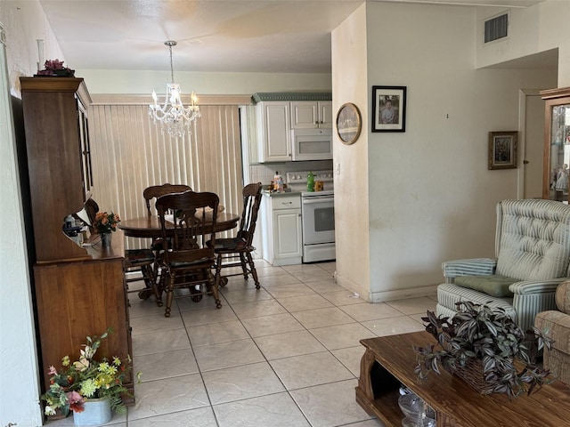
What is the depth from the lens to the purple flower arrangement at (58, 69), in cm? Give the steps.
Edges: (38, 70), (74, 71)
Actual size across the line of sight ≈ 19.3 cm
Size in the image = √((74 - 38)² + (71 - 70)²) = 36 px
Focal length ≈ 470 px
Depth = focal length × actual size / size in the image = 470 × 19.3 / 36 = 252.0 cm
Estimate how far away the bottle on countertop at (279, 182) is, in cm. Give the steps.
Edges: (277, 171), (277, 192)
Actual size across the line of sight ≈ 27.5 cm
Size in the image = 192 - 171 = 21 px
Depth = focal length × actual size / size in the image = 470 × 27.5 / 21 = 615.5 cm
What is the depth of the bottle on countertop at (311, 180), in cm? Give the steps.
Edges: (310, 171), (310, 191)
Actual size across the line of sight ≈ 26.4 cm
Size in the image = 191 - 171 = 20 px
Depth = focal length × actual size / size in the image = 470 × 26.4 / 20 = 620.4 cm
